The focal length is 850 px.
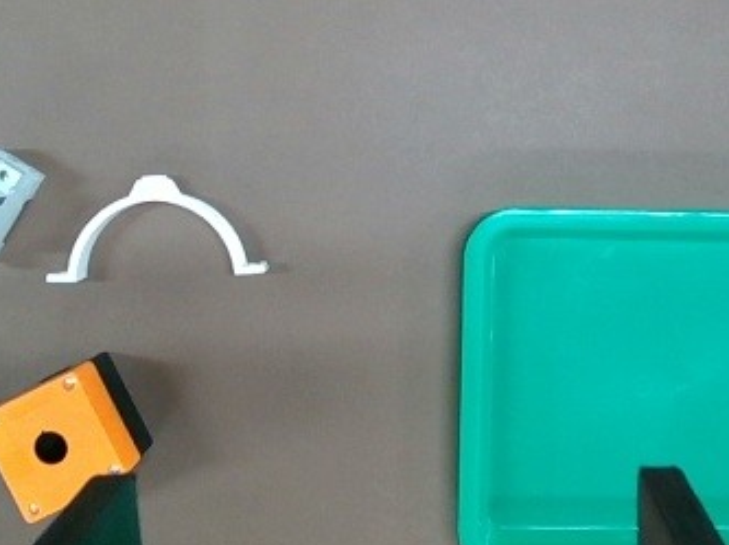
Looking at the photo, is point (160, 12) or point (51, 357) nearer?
point (160, 12)

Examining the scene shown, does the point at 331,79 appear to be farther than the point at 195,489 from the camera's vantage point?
No

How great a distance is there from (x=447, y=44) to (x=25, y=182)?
12.16 inches

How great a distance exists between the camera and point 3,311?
64.1 centimetres

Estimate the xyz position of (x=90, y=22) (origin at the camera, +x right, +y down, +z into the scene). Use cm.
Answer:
(-19.5, -17.9, 60.8)

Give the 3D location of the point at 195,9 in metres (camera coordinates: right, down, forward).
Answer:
(-0.120, -0.188, 0.603)

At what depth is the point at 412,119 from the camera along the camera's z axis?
0.605m

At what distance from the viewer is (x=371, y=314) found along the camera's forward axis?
62.7 centimetres

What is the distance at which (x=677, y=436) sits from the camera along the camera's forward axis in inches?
24.59

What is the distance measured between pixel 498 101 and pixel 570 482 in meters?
0.286

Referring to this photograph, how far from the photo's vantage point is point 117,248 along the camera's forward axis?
0.630 metres

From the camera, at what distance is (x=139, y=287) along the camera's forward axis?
63.3cm

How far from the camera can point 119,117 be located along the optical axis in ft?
2.023

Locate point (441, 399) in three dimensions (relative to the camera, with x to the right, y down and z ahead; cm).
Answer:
(5.8, 9.2, 63.2)

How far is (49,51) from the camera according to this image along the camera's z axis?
61.3cm

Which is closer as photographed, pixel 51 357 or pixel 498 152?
pixel 498 152

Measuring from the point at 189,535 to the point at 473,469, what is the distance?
21.5cm

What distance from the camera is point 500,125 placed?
60.2cm

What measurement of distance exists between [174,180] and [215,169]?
0.031m

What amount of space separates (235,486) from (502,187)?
0.962 feet

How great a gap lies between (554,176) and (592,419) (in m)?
0.181
